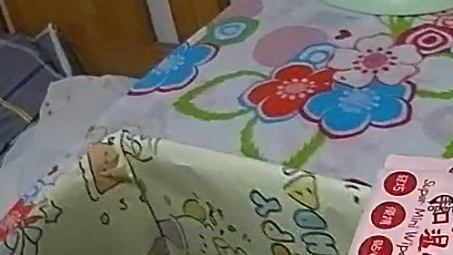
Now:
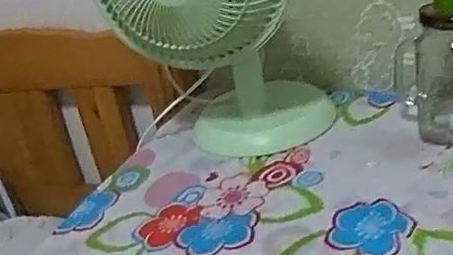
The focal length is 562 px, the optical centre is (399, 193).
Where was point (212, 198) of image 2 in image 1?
[346, 59]
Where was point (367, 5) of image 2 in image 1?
out of view
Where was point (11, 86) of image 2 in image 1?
out of view
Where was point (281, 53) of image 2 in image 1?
out of view
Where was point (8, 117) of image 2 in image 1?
out of view
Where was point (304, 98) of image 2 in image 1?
out of view
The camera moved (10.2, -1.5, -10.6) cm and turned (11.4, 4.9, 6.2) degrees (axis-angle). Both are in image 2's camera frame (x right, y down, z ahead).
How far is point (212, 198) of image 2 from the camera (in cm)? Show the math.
Same point in image 1: (346, 59)
Lens distortion: too large to triangulate
Depth by eye ≈ 53.6 cm
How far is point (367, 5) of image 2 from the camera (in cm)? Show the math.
Same point in image 1: out of view, so can't triangulate
Depth by eye ≈ 67.8 cm
